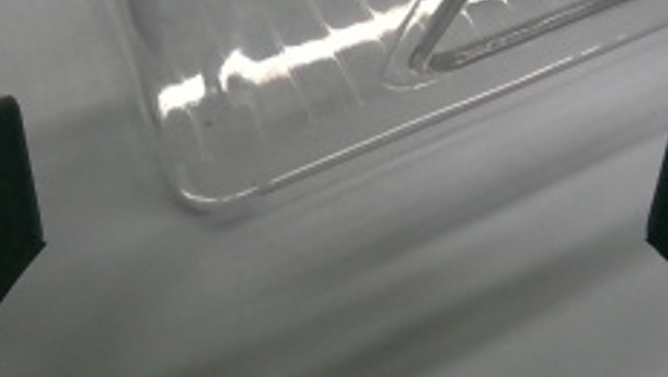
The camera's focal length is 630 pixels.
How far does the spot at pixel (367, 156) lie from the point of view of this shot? 4.8 inches.
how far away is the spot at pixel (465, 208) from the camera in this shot 4.8 inches.
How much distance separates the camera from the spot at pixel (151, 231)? 4.3 inches.
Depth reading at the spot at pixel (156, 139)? 4.5 inches.
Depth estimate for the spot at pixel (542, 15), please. 5.4 inches.
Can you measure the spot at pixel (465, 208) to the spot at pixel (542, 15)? 2.0 inches.
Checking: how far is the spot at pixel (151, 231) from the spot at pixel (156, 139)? 0.7 inches.
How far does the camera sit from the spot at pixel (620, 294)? 4.8 inches.
